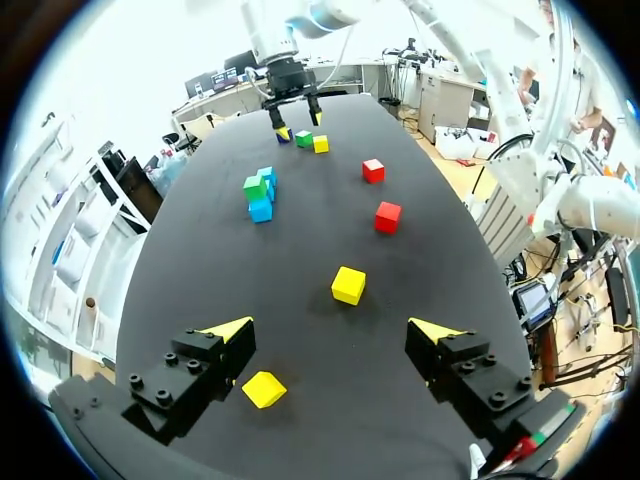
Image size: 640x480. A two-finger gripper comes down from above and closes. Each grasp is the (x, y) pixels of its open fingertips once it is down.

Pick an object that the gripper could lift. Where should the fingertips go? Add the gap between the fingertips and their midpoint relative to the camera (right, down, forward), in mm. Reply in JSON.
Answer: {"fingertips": [[242, 192], [281, 187]], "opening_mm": 76, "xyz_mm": [-120, -95, 343]}

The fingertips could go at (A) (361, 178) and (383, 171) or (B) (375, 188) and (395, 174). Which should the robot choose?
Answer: A

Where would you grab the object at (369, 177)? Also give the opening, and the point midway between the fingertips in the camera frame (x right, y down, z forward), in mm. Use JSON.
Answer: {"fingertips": [[357, 174], [389, 175]], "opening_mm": 60, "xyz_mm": [80, -128, 368]}

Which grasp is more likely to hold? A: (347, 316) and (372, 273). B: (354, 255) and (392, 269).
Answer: A

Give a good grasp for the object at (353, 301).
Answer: [[329, 282], [370, 296]]

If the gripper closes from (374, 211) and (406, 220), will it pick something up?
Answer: Yes

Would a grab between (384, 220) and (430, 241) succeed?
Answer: No

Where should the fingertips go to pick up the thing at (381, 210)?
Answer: [[370, 216], [404, 227]]

